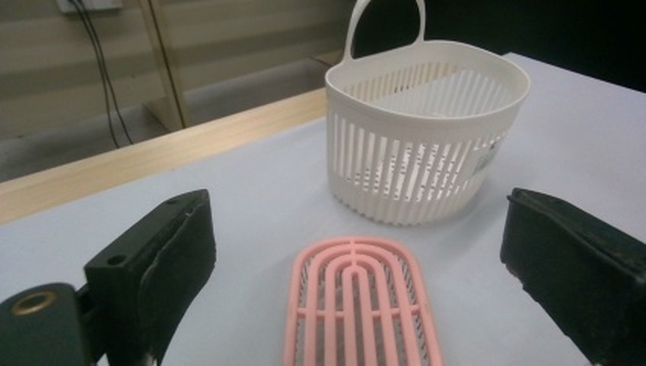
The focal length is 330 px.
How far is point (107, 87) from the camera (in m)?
1.178
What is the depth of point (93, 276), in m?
0.057
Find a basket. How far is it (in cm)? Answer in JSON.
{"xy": [424, 98], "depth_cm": 33.6}
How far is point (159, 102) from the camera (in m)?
1.358
